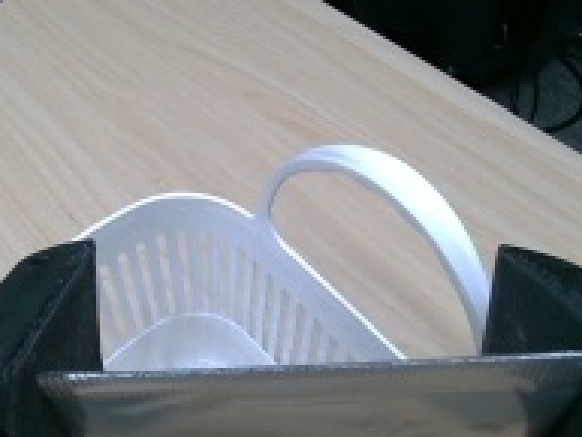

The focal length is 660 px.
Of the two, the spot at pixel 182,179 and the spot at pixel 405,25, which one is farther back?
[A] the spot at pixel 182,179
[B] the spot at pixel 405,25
[B]
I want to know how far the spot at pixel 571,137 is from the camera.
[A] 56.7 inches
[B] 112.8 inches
[A]
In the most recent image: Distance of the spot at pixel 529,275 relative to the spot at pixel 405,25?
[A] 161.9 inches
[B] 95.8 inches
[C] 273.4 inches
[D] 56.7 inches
[D]
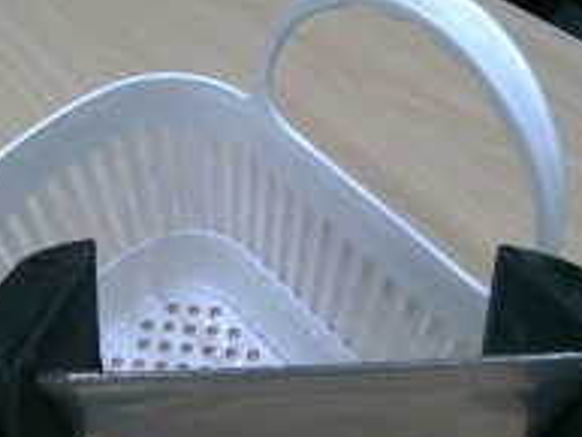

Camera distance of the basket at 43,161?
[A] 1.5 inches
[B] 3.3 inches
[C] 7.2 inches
[C]
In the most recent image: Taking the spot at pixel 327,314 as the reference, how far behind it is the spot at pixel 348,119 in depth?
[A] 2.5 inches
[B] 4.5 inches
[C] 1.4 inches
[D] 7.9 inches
[B]
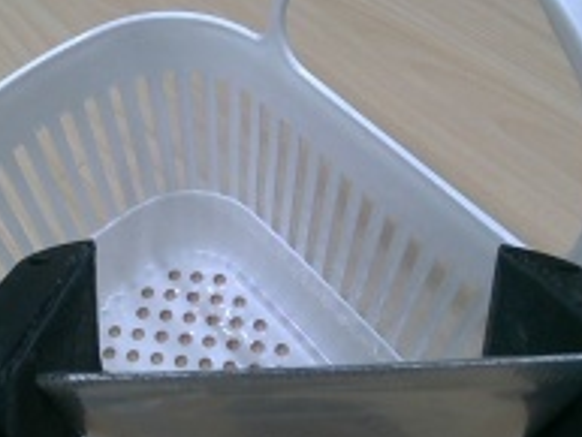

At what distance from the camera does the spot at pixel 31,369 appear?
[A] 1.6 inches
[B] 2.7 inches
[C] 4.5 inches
[B]
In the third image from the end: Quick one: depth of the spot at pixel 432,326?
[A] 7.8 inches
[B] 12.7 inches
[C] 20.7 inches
[B]
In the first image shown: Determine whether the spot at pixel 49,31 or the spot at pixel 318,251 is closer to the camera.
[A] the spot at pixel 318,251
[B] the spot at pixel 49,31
[A]
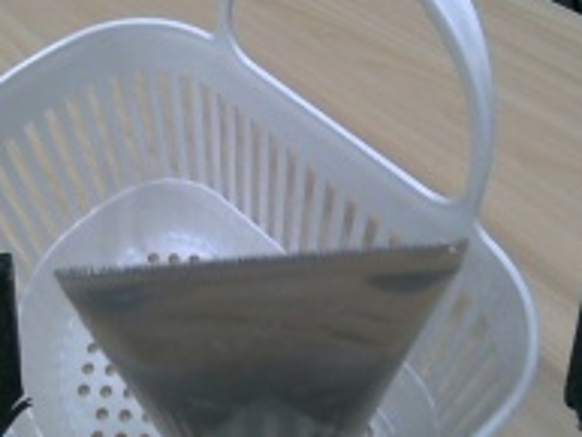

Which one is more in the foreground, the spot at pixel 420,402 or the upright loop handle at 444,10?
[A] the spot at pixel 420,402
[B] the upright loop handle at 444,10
[B]
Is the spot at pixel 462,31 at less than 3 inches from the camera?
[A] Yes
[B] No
[B]
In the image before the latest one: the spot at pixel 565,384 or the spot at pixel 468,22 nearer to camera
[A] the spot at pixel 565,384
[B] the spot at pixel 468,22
[A]
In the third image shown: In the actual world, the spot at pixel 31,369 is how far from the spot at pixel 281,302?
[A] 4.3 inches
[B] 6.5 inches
[B]
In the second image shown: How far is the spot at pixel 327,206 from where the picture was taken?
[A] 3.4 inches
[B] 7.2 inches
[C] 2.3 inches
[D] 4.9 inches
[B]
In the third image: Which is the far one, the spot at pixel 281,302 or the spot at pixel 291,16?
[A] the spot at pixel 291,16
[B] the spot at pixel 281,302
[A]
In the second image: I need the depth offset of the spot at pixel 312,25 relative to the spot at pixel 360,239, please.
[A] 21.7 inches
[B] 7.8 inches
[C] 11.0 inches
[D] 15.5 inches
[B]
